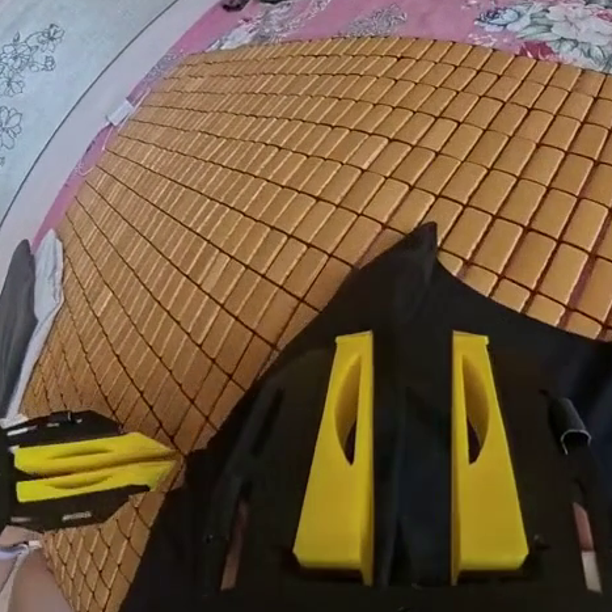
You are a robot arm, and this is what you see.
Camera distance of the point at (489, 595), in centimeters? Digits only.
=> 3.9
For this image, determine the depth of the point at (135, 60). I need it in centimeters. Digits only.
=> 80.9
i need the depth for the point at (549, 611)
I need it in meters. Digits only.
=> 0.033
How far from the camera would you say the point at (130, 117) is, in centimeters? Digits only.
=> 86.6
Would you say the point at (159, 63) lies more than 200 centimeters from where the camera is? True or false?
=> False
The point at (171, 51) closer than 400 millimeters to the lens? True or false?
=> False
